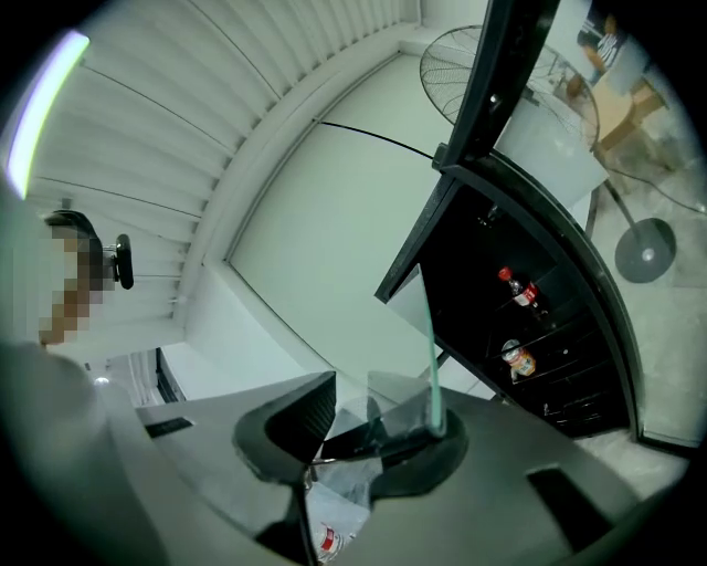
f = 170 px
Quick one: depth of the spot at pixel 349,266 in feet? 3.9
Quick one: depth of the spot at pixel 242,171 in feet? 4.0
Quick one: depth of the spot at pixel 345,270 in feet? 4.0
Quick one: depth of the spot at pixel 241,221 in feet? 5.0
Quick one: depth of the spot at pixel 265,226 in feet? 4.8
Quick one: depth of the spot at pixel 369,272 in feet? 3.8
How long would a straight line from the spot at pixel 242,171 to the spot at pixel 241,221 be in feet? 1.7
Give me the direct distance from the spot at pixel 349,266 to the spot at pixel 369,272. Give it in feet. 0.5
